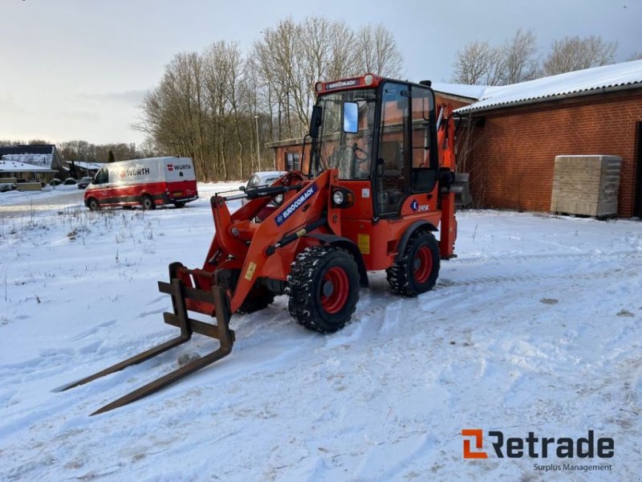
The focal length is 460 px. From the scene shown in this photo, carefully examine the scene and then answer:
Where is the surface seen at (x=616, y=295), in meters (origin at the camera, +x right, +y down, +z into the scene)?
(3.68, 0.67, 5.70)

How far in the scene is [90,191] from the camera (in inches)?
852

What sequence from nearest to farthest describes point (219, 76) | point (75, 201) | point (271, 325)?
1. point (271, 325)
2. point (75, 201)
3. point (219, 76)

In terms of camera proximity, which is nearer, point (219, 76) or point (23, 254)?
point (23, 254)

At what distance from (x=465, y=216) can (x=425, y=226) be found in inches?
331

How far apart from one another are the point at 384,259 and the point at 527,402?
260 centimetres

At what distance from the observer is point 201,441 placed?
9.64 feet

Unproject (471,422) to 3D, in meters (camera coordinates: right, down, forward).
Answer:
(1.00, 1.21, 3.04)

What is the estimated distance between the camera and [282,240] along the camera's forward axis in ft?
15.2

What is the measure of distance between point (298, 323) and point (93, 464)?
2.25m

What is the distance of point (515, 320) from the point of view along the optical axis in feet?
16.3

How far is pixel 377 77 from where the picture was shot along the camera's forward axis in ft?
17.3

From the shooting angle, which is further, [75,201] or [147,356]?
[75,201]

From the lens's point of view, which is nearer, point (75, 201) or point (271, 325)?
point (271, 325)

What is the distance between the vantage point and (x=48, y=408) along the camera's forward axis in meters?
3.38

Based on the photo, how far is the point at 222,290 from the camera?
4.06 metres

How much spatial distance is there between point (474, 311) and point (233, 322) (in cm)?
279

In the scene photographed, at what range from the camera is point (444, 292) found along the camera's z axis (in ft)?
20.2

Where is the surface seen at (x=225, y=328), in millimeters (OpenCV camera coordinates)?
(-859, 787, 4098)

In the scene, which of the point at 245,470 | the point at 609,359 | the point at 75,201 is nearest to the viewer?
the point at 245,470

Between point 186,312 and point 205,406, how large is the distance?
1.32 meters

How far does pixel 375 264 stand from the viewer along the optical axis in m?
5.50

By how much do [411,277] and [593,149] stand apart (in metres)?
10.0
